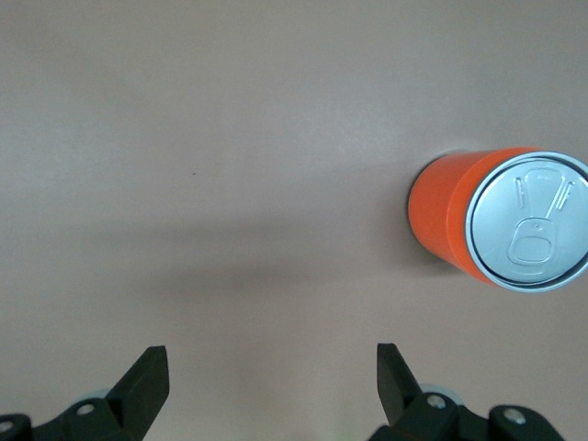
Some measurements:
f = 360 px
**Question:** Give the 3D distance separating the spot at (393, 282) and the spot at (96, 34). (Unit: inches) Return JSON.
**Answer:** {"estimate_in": 25.5}

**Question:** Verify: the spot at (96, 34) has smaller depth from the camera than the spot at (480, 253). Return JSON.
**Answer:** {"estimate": false}

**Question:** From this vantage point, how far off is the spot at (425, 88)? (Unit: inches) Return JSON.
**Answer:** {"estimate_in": 22.6}

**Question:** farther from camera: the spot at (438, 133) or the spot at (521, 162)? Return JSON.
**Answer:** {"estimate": "spot at (438, 133)"}

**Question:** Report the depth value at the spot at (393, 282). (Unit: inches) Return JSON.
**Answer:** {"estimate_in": 24.6}

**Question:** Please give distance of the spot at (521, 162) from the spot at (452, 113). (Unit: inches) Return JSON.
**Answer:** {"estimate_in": 8.4}

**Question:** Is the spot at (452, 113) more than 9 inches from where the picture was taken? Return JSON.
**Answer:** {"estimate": true}

